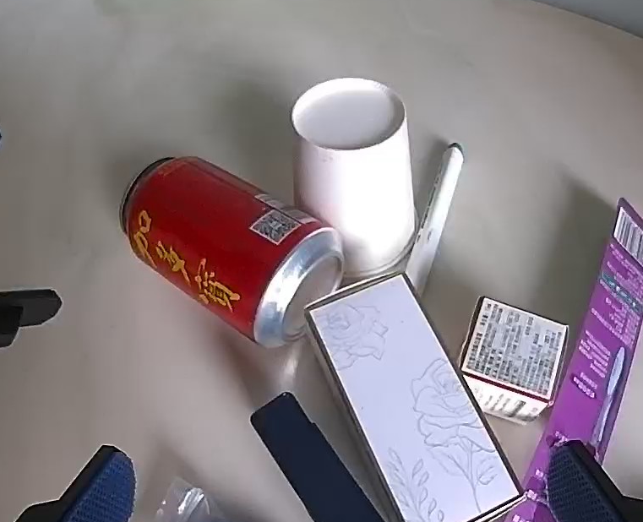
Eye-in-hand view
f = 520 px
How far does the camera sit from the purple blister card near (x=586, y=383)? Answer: Maybe 21.8cm.
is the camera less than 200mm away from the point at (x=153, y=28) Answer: No.
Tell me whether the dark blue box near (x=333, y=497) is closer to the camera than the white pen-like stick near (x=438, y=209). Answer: Yes.
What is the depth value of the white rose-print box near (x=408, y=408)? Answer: Roughly 19.1cm from the viewpoint.
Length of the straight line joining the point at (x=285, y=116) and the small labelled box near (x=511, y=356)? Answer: Approximately 23.4cm.
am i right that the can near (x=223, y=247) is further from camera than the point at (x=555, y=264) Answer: No.
